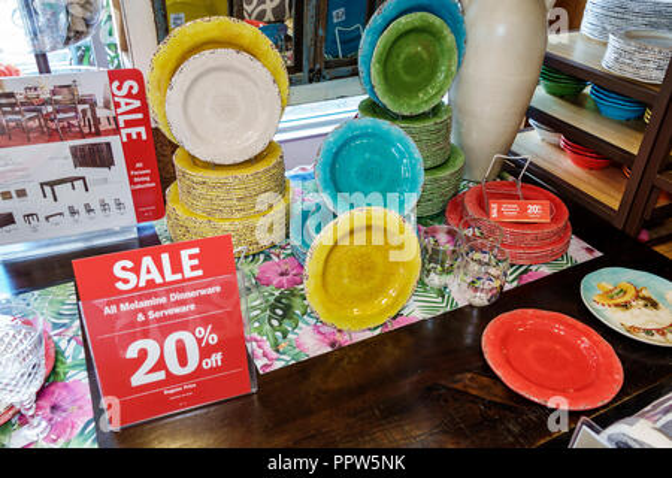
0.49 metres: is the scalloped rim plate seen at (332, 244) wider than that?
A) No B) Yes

A

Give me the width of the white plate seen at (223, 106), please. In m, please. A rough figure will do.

0.2 metres

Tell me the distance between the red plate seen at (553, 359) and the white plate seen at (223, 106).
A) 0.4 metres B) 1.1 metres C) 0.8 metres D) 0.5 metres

C

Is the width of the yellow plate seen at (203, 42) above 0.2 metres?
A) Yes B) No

A

